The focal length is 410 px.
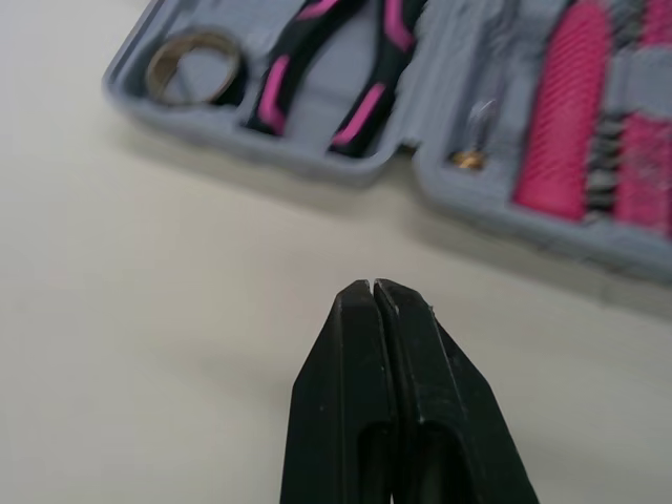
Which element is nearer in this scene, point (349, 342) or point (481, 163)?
point (349, 342)

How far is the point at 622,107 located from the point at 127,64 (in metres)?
0.196

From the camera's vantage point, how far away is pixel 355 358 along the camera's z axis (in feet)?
0.215

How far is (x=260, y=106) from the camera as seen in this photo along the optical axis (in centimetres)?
15.5

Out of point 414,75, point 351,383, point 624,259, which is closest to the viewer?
point 351,383

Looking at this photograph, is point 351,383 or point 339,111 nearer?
point 351,383

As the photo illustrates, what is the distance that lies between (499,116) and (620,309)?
0.281ft

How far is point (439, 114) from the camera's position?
15.5 centimetres

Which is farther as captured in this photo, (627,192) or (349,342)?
(627,192)

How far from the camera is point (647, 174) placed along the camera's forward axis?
15.1cm

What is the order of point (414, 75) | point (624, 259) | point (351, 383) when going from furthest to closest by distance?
point (414, 75) > point (624, 259) > point (351, 383)

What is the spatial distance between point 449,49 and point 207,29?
0.103m

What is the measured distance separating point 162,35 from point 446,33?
0.391 ft

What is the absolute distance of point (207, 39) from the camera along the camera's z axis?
174mm

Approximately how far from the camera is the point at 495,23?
0.174 m

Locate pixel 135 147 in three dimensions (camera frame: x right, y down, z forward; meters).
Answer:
(-0.083, -0.043, 0.166)

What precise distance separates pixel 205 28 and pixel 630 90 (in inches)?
6.95

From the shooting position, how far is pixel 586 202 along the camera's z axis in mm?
147

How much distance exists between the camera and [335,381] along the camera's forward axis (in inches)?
2.48

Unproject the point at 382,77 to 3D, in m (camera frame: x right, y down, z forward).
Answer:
(0.017, -0.070, 0.161)

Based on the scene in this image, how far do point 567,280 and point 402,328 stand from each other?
0.353ft

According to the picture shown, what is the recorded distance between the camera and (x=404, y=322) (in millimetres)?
72

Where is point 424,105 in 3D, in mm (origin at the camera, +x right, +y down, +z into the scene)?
(32, -57, 156)
